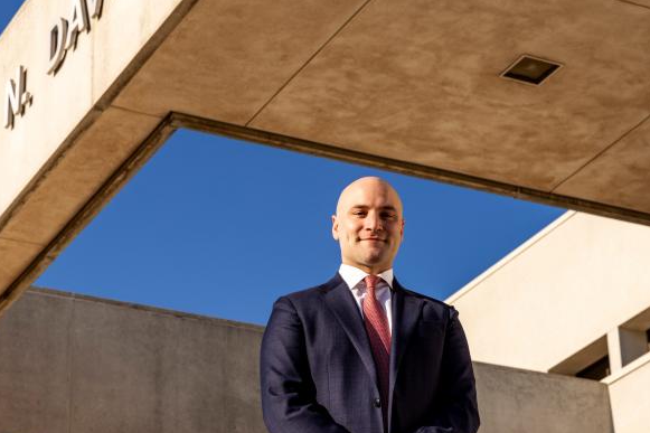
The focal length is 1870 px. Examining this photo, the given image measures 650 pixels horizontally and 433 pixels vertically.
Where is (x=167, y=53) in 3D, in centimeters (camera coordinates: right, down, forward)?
(-98, -101, 1165)

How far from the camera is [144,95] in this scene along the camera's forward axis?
476 inches

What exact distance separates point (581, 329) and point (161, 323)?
698 centimetres

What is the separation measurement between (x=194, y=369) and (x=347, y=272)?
39.3 feet

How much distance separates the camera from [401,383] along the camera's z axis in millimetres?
5878

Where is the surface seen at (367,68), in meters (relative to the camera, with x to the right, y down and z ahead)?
(0.28, -0.97, 12.27)

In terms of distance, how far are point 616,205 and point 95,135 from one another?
4.38 m

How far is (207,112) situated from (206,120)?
3.9 inches

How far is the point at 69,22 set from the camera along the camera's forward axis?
12916 millimetres

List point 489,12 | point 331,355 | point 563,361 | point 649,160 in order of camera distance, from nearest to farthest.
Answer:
1. point 331,355
2. point 489,12
3. point 649,160
4. point 563,361

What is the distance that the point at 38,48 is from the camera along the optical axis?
1350 cm

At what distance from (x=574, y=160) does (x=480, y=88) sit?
1.46 meters

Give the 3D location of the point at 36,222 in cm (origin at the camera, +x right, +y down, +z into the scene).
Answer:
(-208, 4, 1357)

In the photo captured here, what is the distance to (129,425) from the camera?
17.4 metres

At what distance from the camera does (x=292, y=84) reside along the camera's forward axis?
1235 cm

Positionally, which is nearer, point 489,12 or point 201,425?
point 489,12

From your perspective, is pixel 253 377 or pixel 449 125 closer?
pixel 449 125

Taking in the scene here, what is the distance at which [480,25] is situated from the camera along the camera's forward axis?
38.4 ft

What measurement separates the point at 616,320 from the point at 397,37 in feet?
37.0

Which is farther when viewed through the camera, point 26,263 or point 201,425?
point 201,425

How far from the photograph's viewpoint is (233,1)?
11.1m

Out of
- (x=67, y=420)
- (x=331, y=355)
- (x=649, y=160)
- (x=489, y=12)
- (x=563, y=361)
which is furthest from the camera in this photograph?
(x=563, y=361)

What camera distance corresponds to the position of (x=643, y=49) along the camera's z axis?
12.1 meters
